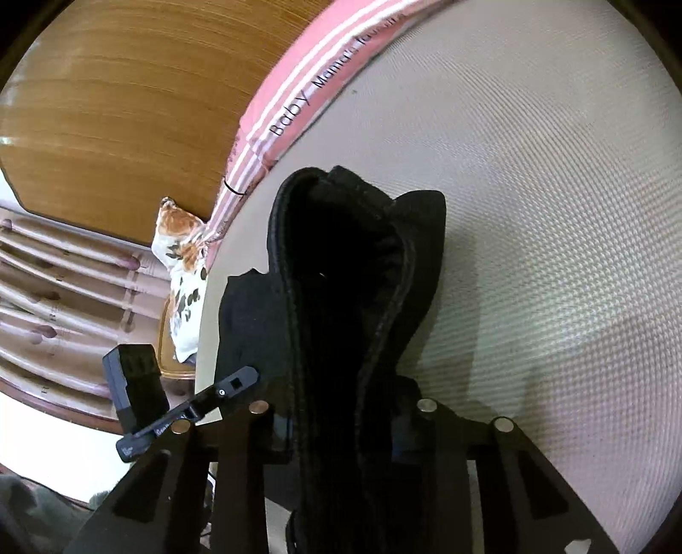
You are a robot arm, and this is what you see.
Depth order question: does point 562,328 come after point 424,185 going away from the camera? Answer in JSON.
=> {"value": false}
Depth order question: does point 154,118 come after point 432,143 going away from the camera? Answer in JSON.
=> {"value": true}
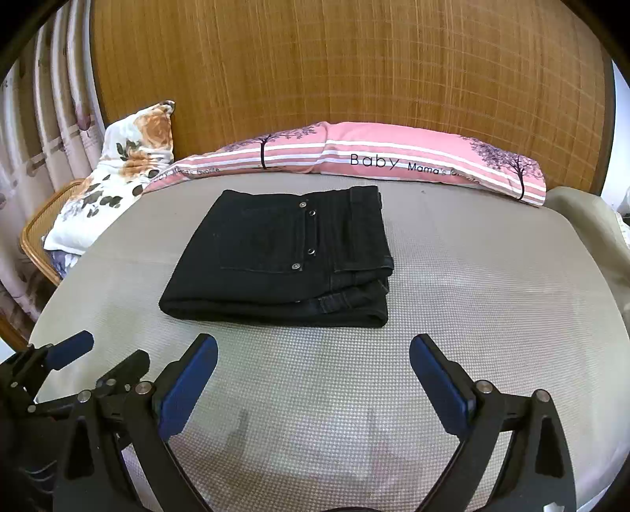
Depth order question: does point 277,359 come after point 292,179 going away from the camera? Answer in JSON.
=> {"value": false}
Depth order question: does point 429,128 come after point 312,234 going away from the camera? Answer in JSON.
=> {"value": true}
